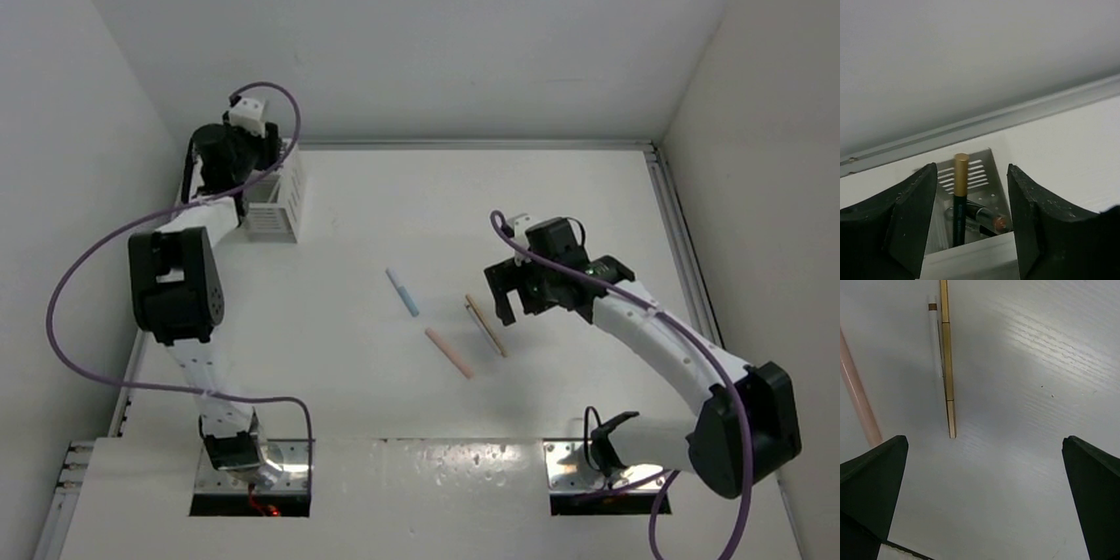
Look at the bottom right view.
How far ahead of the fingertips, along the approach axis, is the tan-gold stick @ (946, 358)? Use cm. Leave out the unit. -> 11.2
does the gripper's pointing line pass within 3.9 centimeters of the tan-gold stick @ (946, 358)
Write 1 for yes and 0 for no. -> 0
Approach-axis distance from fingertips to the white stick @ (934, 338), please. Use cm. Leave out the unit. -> 12.4
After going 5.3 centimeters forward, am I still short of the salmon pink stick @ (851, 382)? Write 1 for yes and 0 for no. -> 1
